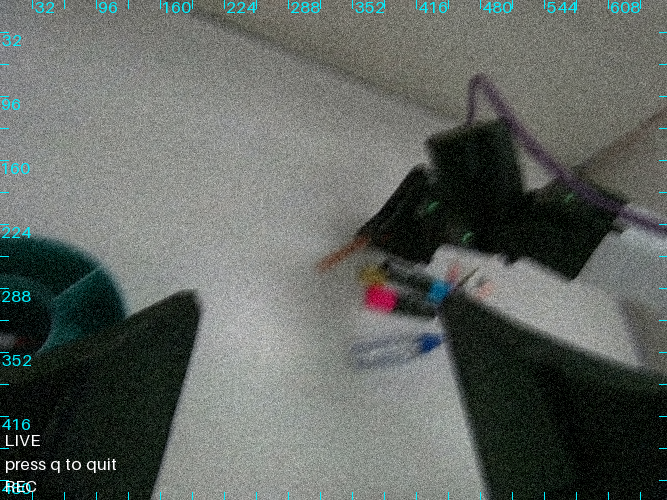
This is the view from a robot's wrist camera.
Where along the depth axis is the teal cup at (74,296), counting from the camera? About 30.7 centimetres from the camera.
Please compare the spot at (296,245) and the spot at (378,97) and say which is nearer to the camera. The spot at (296,245) is nearer.
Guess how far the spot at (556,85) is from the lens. That's 74.5 centimetres.
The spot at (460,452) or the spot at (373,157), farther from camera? The spot at (373,157) is deeper.
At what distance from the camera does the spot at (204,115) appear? Around 53.3 centimetres.
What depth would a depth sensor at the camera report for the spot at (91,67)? The camera is 48.9 centimetres from the spot at (91,67).
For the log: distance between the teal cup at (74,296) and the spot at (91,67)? Looks like 33.2 centimetres.
